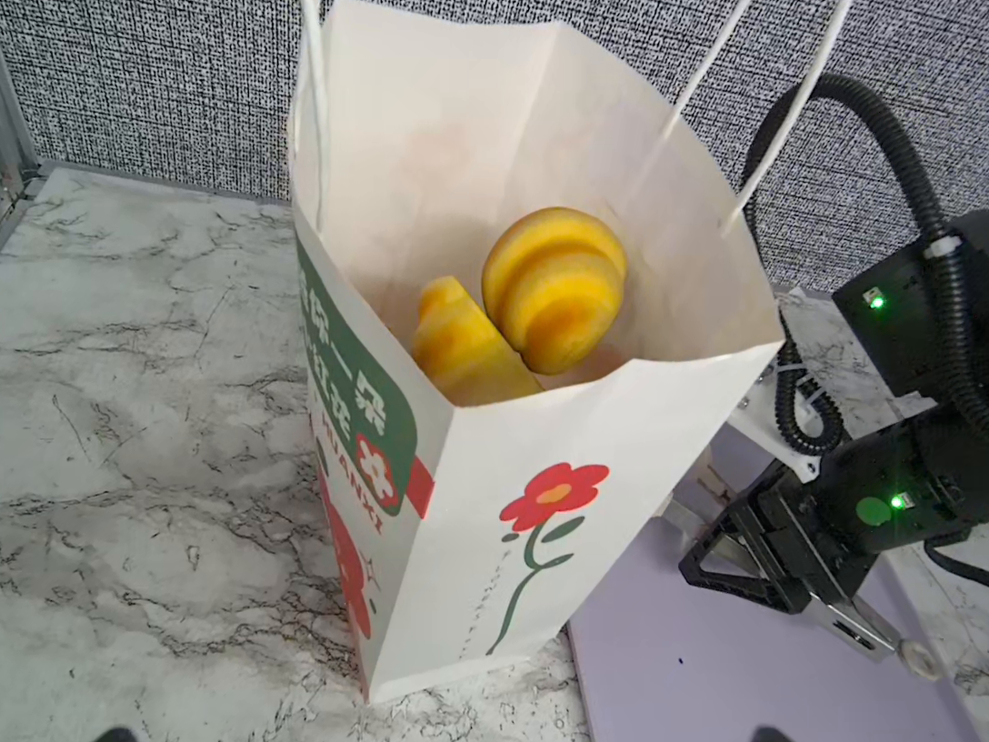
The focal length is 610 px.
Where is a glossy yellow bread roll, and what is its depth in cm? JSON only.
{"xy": [559, 266], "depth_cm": 24.0}
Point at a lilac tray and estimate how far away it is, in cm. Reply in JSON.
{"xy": [698, 667], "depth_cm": 39.1}
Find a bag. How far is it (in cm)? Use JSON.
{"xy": [455, 125], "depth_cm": 30.4}
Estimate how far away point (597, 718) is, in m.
0.362
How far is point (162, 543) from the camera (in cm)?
37.6
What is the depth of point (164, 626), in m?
0.350
